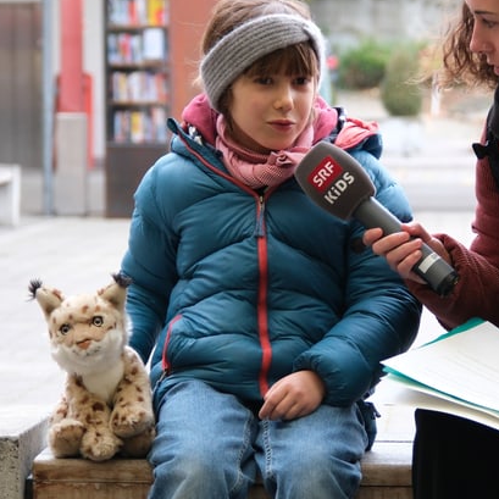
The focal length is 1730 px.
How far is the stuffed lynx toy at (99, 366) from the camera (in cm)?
316.6
